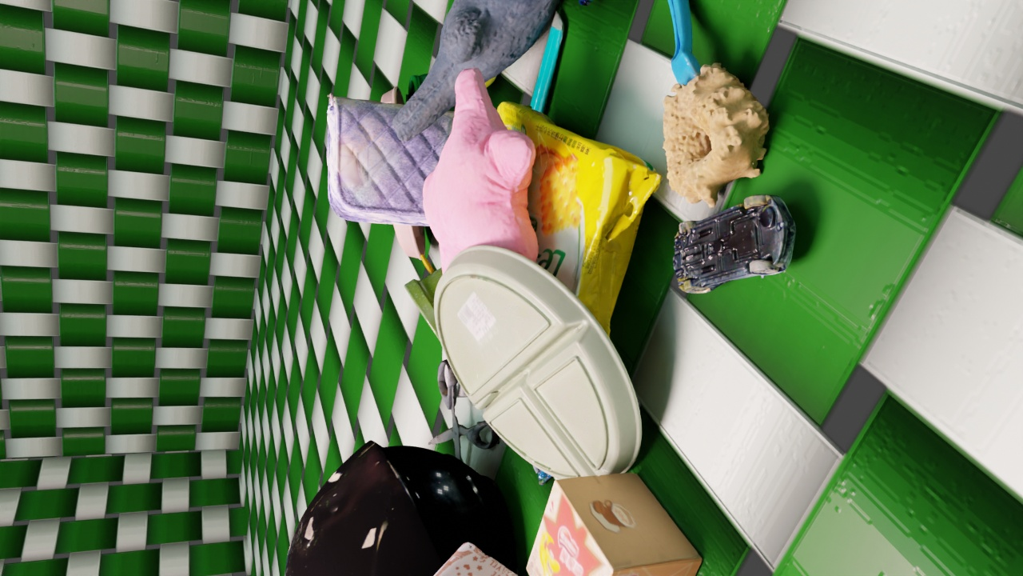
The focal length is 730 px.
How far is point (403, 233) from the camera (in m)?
0.964
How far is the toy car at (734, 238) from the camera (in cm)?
47.5
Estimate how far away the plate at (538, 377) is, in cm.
61.5
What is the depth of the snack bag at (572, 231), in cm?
65.1
